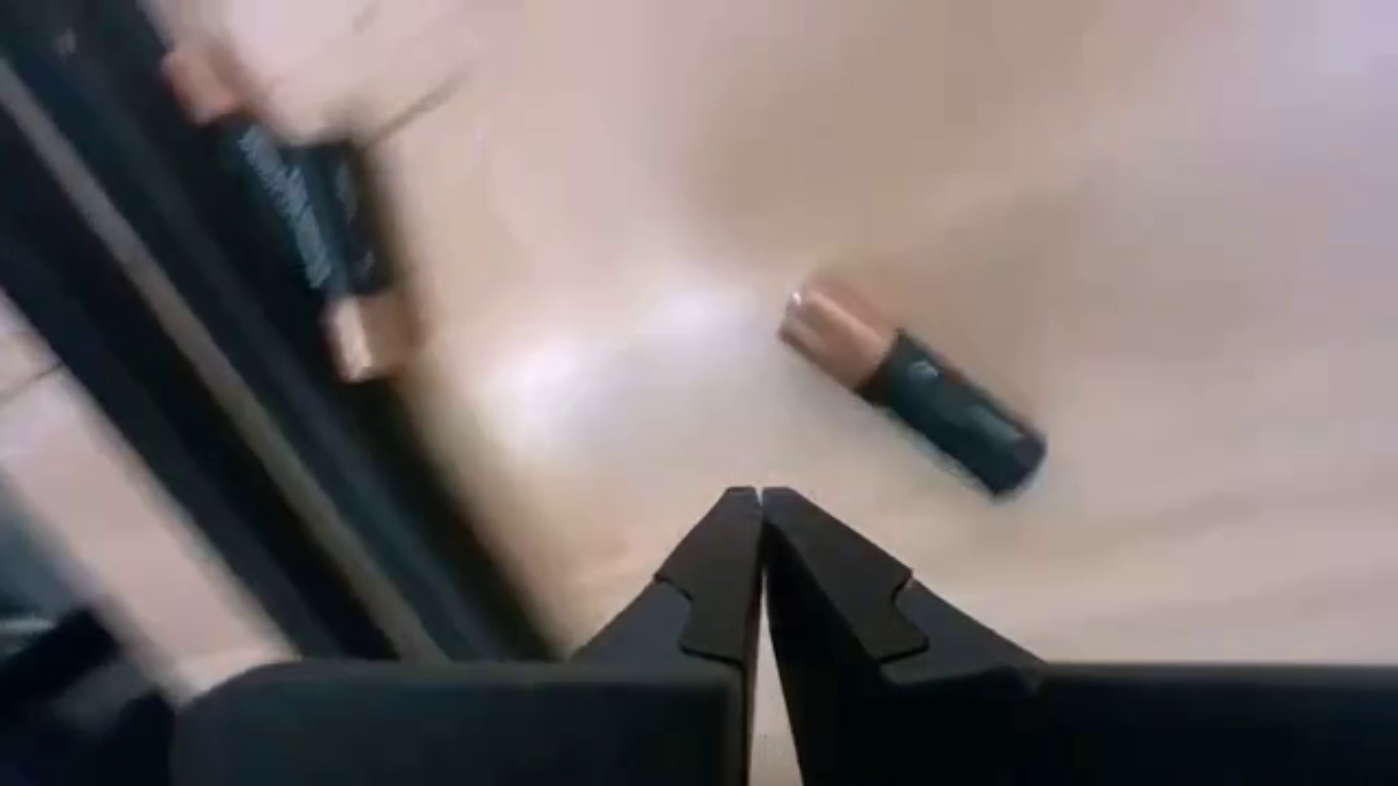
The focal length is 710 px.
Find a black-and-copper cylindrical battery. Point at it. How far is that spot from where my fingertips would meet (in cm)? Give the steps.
Where the fingertips would meet: at (769, 523), depth ~ 11.0 cm
Black-and-copper cylindrical battery: at (837, 328), depth ~ 12.5 cm
Ahead = object depth - fingertip depth = 12.5 - 11.0 = 1.5 cm
Right of the fingertips ~ 1.4 cm
Down from the fingertips ~ -3.2 cm
Straight-line distance = sqrt(ahead**2 + right**2 + down**2) = sqrt(1.5**2 + 1.4**2 + (-3.2)**2) = 3.8 cm
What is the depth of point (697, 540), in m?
0.084
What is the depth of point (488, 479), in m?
0.173
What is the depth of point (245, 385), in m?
0.161
